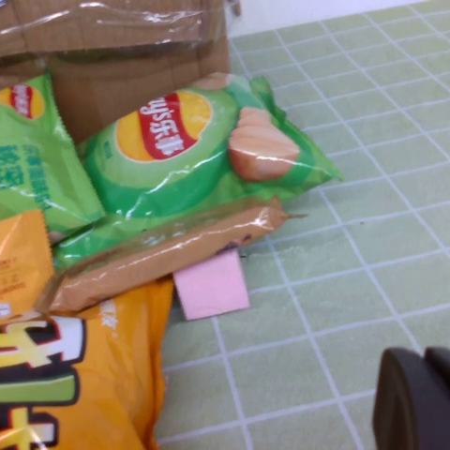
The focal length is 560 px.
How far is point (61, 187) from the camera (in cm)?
32.4
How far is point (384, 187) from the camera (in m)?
0.390
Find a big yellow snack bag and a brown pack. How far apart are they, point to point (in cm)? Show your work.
Big yellow snack bag: pixel (73, 383), depth ≈ 22.8 cm
Brown pack: pixel (189, 239), depth ≈ 28.2 cm
Difference in the image plane ≈ 7.5 cm
Depth difference = 28.2 − 22.8 = 5.4 cm
Distance = √(difference in the image plane² + depth difference²) = √(7.5² + 5.4²) = 9.2 cm
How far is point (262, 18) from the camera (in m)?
0.618
